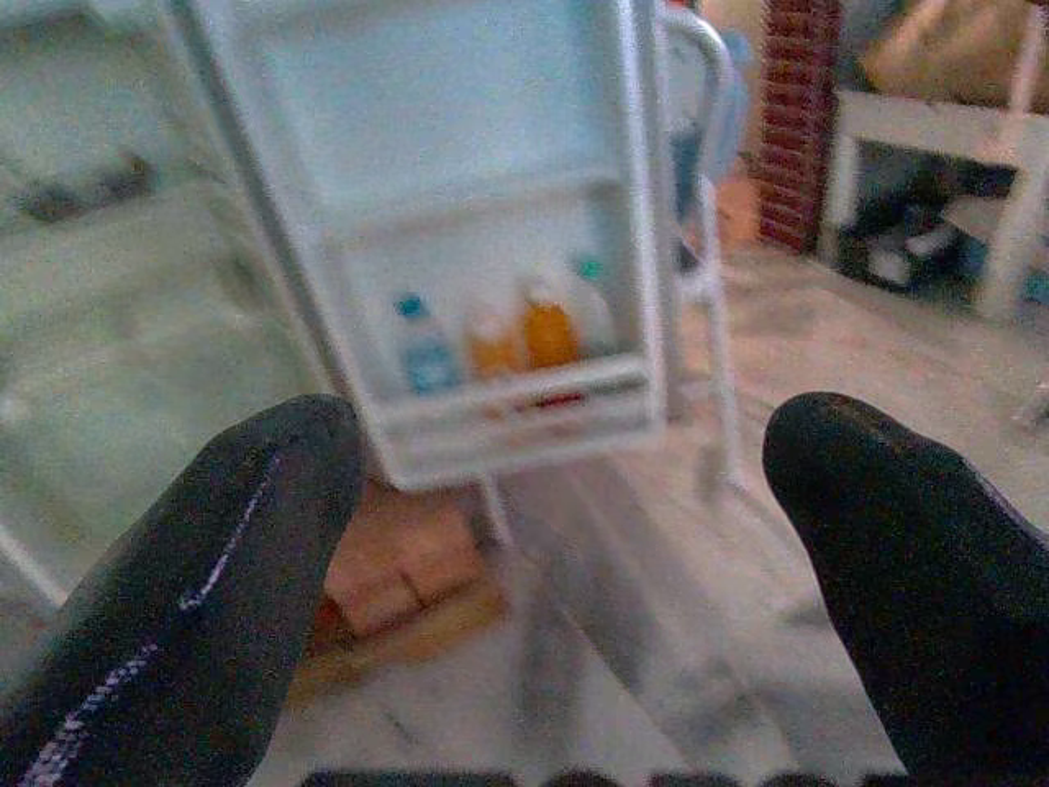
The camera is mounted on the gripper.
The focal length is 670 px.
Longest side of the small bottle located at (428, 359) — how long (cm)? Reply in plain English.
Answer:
11.8 cm end to end.
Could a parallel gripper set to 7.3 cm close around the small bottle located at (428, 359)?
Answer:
Yep.
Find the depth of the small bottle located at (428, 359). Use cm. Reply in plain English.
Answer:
77.4 cm.
